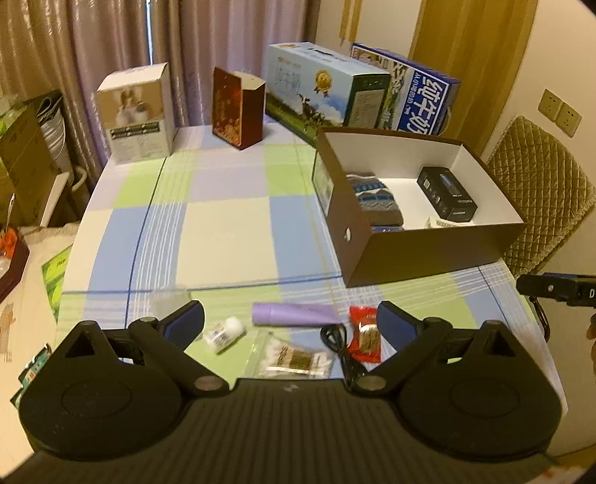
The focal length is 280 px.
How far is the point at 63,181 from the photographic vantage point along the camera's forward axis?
96.8 cm

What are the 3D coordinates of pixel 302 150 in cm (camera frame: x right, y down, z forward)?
(2.5, -19.4, 60.5)

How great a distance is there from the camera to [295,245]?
0.431 metres

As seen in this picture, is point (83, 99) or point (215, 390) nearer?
point (215, 390)

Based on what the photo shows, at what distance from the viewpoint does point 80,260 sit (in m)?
0.360

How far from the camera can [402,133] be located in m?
0.478

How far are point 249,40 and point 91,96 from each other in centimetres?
88.4

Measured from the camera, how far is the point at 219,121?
56.8 cm

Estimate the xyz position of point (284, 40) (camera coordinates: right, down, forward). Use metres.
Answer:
(-0.032, -1.003, 1.168)

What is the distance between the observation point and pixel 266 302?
0.364 meters

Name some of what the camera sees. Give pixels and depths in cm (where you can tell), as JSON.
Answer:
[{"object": "dark red box", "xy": [237, 107], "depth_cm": 50.4}, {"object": "small black box", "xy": [446, 193], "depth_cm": 48.7}, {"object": "black cable", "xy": [341, 350]}, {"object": "small white bottle", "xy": [225, 333], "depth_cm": 30.5}, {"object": "purple tube", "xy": [295, 314], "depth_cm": 33.4}, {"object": "red snack packet", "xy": [366, 337], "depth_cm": 31.3}]

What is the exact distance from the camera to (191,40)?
1.035 meters

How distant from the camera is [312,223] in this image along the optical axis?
465mm

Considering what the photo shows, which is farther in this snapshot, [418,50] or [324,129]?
[418,50]

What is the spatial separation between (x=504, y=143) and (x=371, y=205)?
28.44 inches

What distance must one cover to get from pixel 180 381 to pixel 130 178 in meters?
0.551

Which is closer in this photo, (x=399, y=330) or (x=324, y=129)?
(x=399, y=330)

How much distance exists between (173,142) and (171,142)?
3.3 centimetres
